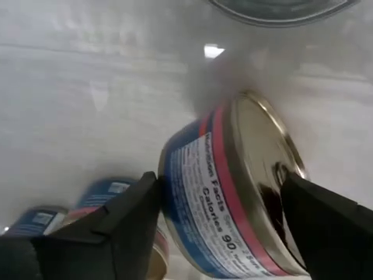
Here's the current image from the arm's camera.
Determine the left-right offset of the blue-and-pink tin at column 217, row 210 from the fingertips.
left: 0.003 m
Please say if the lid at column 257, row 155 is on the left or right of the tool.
right
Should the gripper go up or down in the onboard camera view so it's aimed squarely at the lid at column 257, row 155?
up
